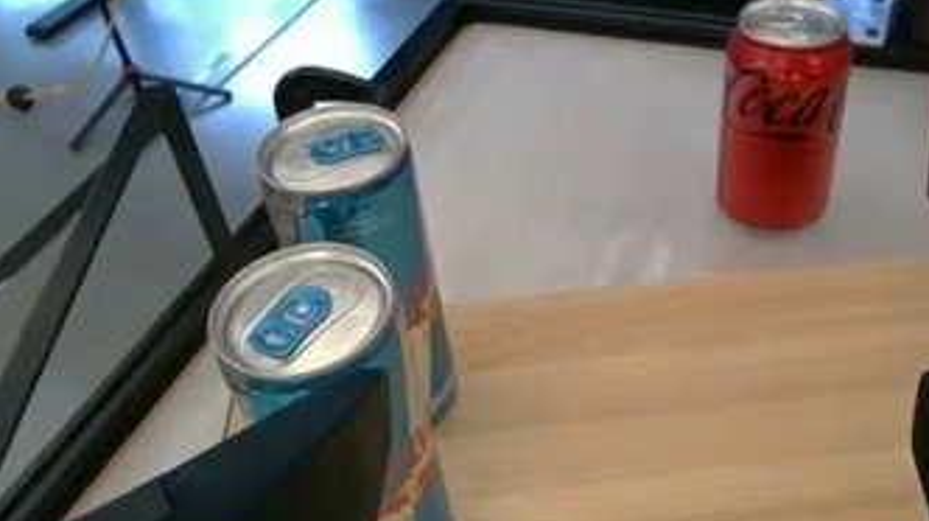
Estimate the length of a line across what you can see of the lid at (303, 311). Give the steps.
Actual size ~ 5.0 cm
Edge pixels: (210, 342), (388, 283)
Size in pixels = sqrt((388 - 210)**2 + (342 - 283)**2) = 188 px
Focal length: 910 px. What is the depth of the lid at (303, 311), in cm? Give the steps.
Distance = focal length * actual size / size in pixels = 910 * 5.0 / 188 = 24.2 cm
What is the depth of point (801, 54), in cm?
44.7
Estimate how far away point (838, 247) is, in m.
0.510
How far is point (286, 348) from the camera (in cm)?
24.0
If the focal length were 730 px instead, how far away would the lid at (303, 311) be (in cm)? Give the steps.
Distance = focal length * actual size / size in pixels = 730 * 5.0 / 188 = 19.4 cm
